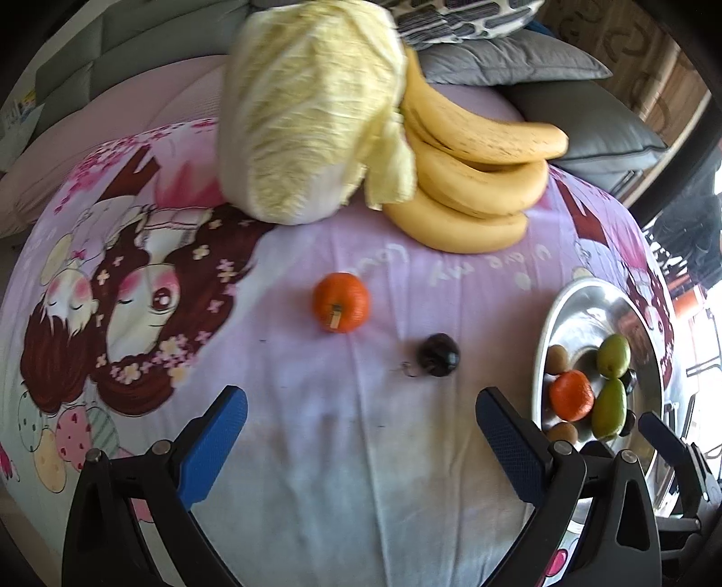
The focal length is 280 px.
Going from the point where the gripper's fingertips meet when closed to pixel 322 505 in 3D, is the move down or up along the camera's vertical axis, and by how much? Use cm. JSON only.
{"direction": "down", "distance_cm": 8.5}

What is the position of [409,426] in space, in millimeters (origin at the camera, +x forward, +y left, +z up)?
(165, -32, -75)

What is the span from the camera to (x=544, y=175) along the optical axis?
199mm

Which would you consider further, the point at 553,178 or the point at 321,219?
the point at 553,178

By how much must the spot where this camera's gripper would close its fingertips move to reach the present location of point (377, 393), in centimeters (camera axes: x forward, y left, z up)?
(4.1, -1.1, -1.8)

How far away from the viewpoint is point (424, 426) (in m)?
0.166

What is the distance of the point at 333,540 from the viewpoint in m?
0.129

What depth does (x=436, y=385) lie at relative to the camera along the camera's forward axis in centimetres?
17.7

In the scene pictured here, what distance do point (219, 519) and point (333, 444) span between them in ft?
0.320

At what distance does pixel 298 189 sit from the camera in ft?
0.511

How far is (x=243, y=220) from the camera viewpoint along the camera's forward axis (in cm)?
21.1

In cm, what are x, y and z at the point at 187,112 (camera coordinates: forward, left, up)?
(30.2, 28.4, 32.8)

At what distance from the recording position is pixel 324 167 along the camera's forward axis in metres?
0.138

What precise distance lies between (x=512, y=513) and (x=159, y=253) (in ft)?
1.147

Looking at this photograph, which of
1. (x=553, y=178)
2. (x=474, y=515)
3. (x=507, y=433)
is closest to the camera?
(x=507, y=433)

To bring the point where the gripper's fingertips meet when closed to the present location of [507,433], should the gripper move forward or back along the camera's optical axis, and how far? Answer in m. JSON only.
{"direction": "back", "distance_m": 0.050}

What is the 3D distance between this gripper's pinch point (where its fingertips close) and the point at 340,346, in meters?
0.052

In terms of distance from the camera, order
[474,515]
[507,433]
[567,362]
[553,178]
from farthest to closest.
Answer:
[553,178] > [567,362] > [474,515] > [507,433]

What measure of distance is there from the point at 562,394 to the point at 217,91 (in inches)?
24.81

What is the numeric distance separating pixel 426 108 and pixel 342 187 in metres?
0.079

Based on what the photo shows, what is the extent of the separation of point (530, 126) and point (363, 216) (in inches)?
6.73

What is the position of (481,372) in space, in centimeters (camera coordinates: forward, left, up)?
(18.3, -8.8, -4.5)

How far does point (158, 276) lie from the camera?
0.595 feet

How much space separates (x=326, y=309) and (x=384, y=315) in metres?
0.046

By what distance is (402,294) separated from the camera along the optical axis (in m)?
0.198

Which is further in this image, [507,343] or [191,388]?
[507,343]
